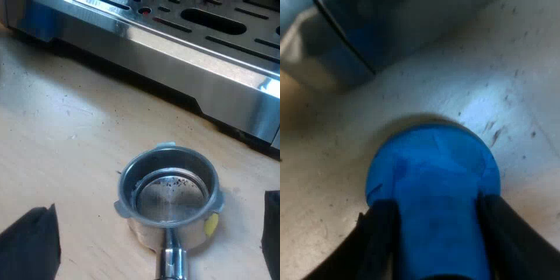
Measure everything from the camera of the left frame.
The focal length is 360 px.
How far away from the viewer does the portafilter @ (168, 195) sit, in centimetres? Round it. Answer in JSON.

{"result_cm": 23}

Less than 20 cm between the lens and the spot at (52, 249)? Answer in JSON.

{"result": true}

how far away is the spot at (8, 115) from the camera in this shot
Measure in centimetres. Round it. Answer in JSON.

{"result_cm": 30}

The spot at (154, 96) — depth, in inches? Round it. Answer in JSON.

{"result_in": 12}

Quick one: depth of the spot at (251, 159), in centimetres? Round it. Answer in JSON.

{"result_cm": 26}

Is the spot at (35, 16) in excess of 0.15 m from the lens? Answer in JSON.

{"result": true}

